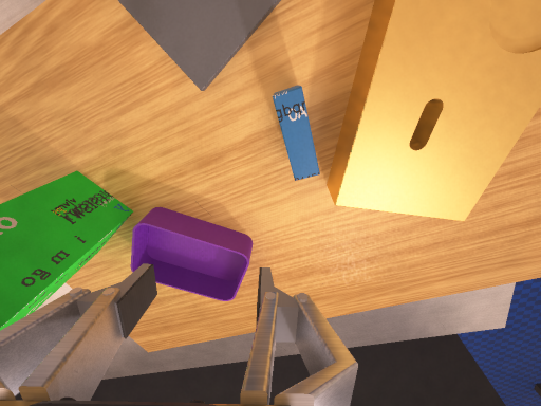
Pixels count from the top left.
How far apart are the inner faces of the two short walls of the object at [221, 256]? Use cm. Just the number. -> 10.5
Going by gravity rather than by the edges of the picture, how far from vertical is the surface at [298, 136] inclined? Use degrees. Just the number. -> 90
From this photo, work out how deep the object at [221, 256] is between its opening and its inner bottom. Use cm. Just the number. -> 2.6
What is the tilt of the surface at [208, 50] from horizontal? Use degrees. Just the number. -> 0
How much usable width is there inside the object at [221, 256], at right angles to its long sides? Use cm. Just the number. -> 7.0
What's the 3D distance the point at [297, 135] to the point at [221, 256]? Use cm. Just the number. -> 16.0
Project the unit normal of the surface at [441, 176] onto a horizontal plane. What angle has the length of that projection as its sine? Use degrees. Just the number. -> 0
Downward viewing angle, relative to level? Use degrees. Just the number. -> 61
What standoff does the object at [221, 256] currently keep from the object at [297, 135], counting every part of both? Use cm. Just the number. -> 8.9
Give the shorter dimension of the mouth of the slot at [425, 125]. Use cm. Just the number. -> 1.1
